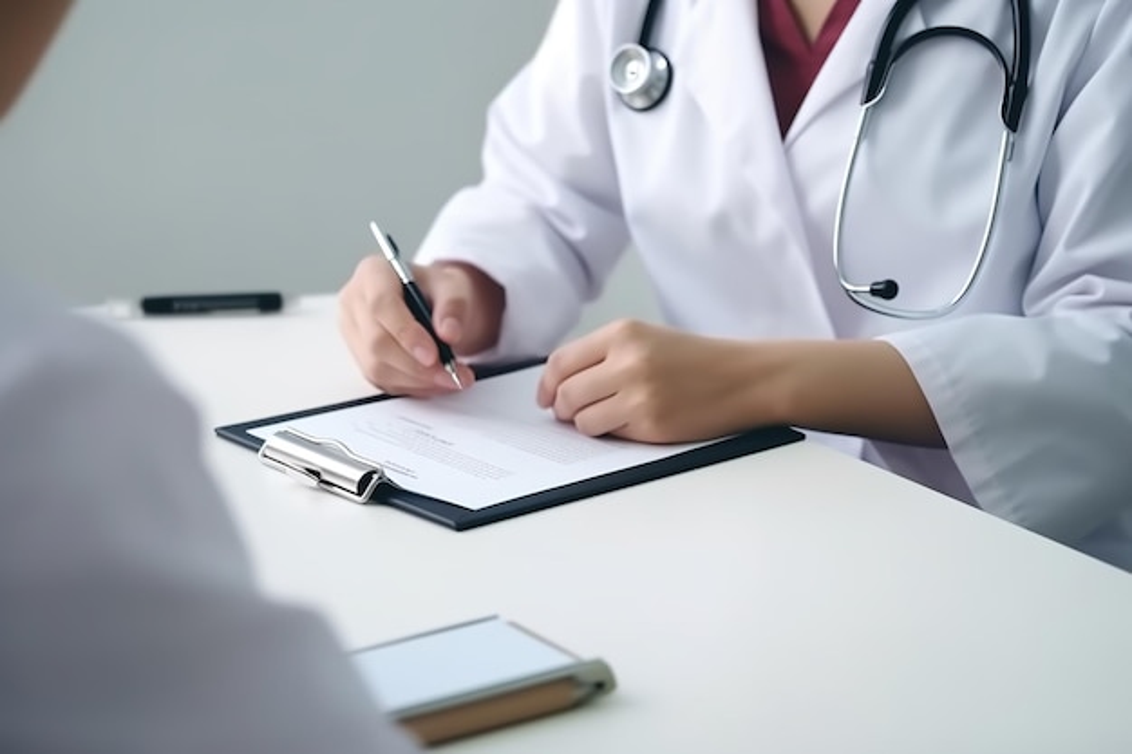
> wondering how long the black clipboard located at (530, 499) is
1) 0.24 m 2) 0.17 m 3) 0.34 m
3)
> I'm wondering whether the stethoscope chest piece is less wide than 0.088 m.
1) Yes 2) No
1)
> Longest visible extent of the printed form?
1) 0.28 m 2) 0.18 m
1)
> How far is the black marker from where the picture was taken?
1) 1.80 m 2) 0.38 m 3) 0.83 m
1)
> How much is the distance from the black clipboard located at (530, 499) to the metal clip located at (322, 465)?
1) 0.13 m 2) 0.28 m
1)
